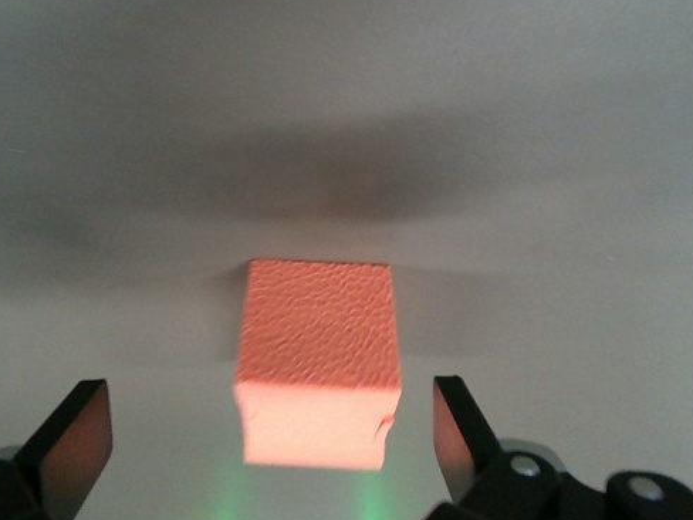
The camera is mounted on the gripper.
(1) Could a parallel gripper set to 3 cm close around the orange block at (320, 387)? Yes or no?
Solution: no
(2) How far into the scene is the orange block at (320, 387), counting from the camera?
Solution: approx. 20.7 cm
